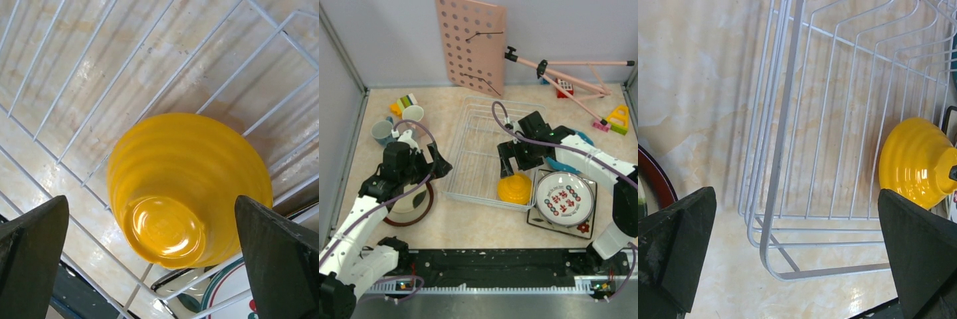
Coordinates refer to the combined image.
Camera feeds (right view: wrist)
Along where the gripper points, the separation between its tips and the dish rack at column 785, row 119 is 5.3 cm.
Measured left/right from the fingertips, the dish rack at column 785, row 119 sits 0.6 cm left.
